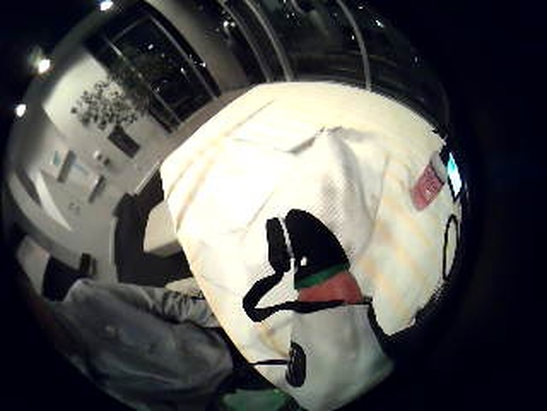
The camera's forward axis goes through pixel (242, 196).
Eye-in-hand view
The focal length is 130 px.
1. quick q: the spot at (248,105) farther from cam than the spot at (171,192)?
Yes
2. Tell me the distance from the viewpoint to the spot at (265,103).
0.56 meters
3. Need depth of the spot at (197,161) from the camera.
0.50 meters
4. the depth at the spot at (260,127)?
0.45 meters
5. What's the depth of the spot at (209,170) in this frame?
0.43 meters
